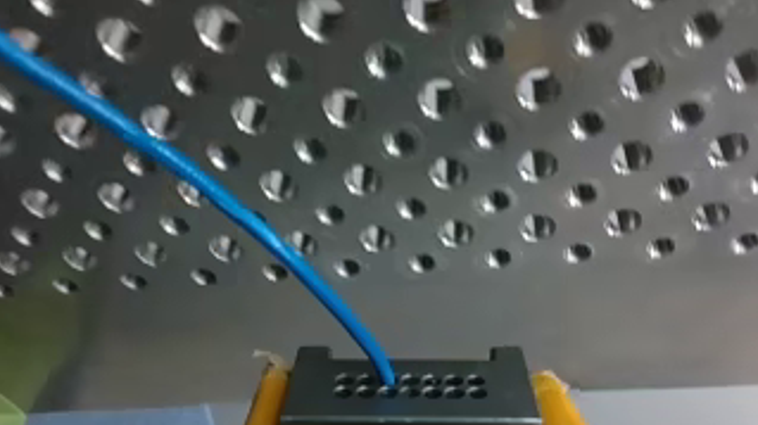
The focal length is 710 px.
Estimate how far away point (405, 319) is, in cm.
20.6
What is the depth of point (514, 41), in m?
0.137
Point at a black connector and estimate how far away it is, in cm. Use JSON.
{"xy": [409, 402], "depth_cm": 11.4}
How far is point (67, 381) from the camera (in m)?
0.240
